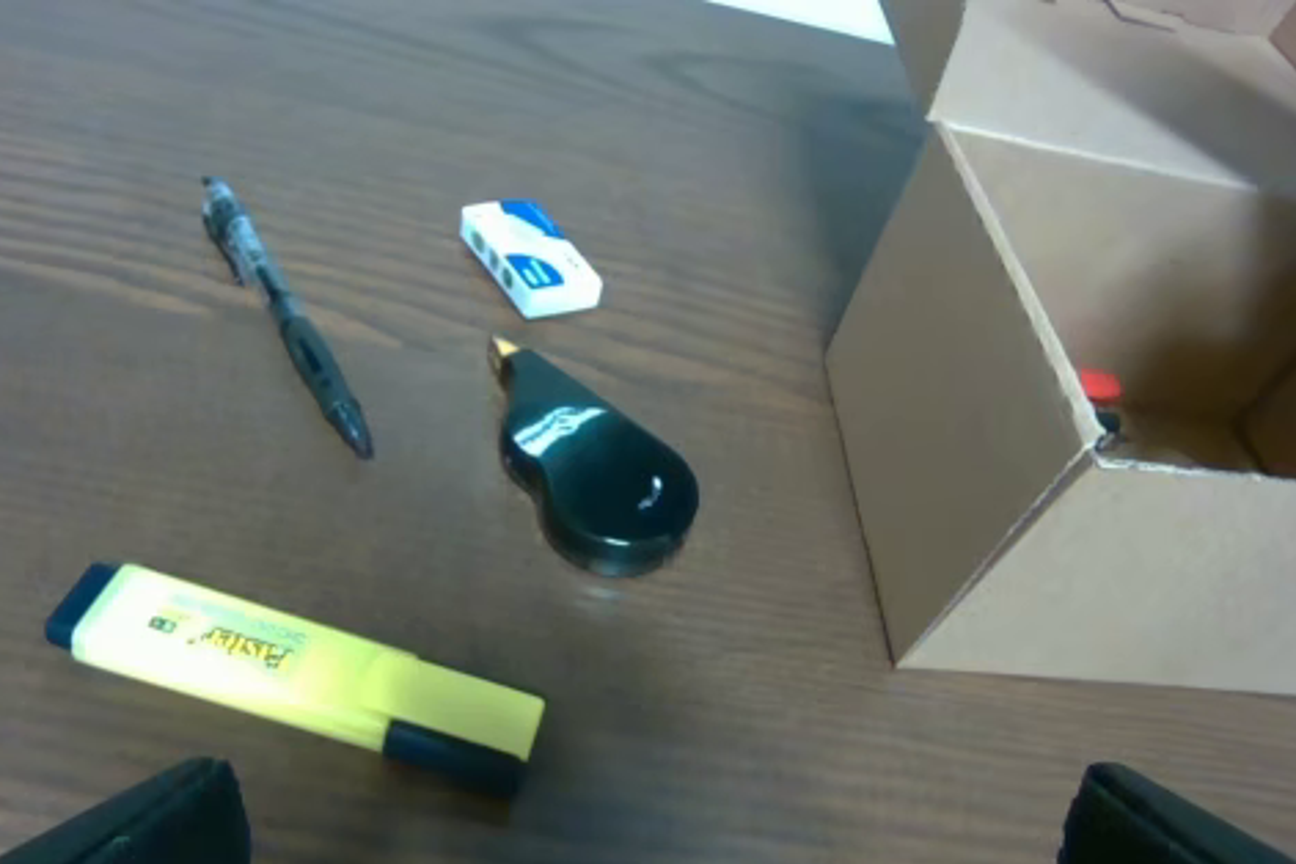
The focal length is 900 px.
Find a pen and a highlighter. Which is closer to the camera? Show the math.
Pen: at (229, 224), depth: about 30.7 cm
Highlighter: at (141, 623), depth: about 20.6 cm
Depths: 20.6 < 30.7
Closer to the camera: highlighter
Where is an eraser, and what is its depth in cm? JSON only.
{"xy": [540, 271], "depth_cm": 31.5}
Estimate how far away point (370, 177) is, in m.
0.35
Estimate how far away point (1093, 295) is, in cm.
32.2
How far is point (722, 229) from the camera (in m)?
0.39
